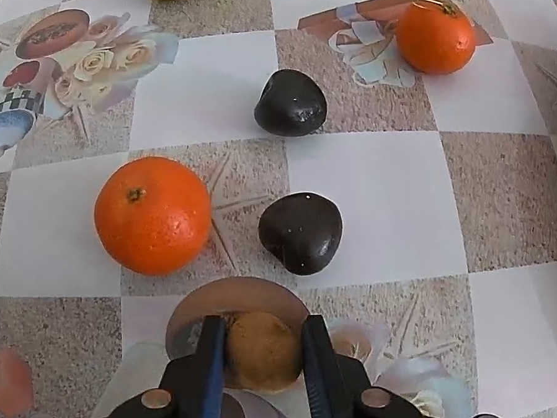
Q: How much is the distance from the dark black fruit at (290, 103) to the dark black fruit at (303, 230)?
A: Somewhere around 5 centimetres.
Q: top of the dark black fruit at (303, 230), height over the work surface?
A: Its top is 2 centimetres up.
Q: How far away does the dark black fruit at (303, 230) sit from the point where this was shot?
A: The camera is 12 centimetres from the dark black fruit at (303, 230).
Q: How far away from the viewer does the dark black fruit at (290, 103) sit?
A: Close to 13 centimetres.
